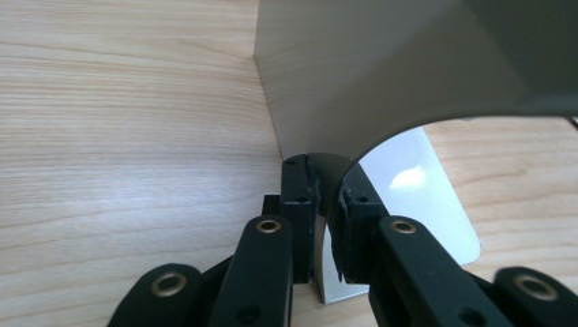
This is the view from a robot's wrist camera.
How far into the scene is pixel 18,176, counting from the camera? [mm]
116 millimetres from the camera.
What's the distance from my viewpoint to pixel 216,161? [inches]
The camera is 5.3 inches from pixel 216,161.
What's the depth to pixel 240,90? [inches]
Pixel 240,90 sits about 6.2 inches away.
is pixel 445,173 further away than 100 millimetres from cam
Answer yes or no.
Yes
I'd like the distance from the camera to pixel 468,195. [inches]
Somewhere near 6.1 inches.
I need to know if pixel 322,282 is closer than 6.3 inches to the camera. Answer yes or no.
Yes
